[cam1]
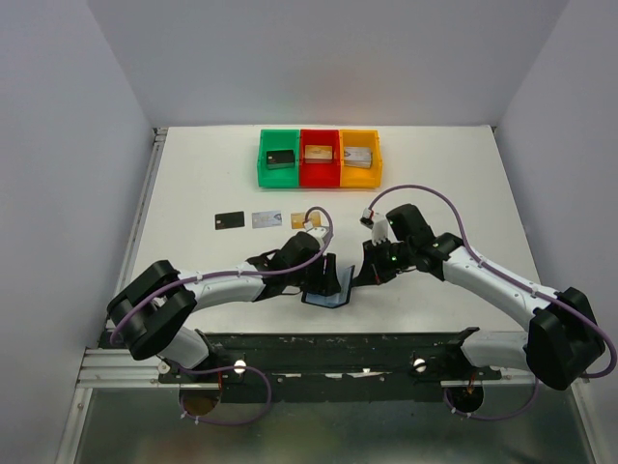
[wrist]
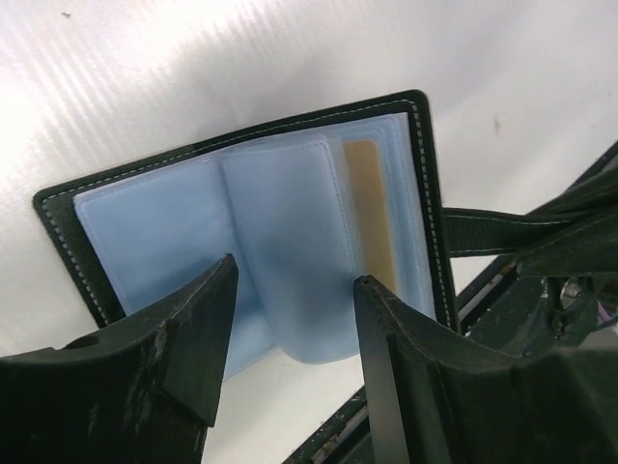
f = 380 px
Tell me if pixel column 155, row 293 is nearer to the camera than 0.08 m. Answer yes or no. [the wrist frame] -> no
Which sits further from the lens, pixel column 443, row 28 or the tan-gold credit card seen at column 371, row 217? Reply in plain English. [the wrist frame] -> That's pixel column 443, row 28.
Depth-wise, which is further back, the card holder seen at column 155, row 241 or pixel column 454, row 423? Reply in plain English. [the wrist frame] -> The card holder seen at column 155, row 241, it's more distant.
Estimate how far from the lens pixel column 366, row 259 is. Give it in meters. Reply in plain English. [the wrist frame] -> Somewhere near 0.143 m.
